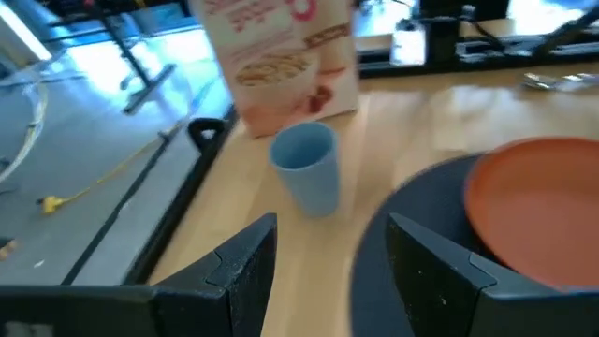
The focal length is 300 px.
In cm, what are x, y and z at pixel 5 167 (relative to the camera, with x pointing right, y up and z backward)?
(-240.1, 3.6, -242.6)

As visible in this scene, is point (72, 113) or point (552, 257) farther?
point (72, 113)

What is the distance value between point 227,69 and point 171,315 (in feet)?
1.45

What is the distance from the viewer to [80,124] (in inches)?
104.01

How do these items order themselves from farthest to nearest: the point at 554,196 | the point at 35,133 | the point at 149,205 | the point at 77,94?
the point at 77,94 > the point at 35,133 > the point at 149,205 > the point at 554,196

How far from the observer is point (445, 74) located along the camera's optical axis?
0.52 meters

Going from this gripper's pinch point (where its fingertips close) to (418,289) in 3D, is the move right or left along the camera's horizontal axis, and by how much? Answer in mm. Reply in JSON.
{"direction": "right", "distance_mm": 21}

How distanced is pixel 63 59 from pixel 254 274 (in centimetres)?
509.4

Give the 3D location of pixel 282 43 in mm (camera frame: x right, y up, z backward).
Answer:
(-28, 180, -425)

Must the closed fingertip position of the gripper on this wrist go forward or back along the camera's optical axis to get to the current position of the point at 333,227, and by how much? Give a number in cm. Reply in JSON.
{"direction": "forward", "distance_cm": 26.2}

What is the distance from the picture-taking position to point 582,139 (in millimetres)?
330

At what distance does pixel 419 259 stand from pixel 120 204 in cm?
206.0

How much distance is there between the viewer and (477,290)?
58mm

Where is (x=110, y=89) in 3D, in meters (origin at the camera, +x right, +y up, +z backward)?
(-1.901, 0.816, -2.982)

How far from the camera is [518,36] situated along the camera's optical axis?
1.692 ft

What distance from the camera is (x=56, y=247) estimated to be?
1684mm

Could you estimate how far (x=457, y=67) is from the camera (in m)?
0.51

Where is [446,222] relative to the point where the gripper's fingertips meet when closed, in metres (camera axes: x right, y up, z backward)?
(0.152, -0.038, -0.229)

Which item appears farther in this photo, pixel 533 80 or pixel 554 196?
pixel 533 80

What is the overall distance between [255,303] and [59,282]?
1.95 m

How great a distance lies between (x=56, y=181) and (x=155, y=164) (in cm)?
81.1

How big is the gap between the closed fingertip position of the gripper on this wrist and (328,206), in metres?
0.27

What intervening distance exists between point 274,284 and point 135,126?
2467 mm

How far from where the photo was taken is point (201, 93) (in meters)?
2.50

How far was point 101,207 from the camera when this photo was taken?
1.82m

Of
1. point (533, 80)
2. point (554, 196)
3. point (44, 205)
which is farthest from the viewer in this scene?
point (44, 205)

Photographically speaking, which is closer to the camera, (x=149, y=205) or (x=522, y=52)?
(x=522, y=52)
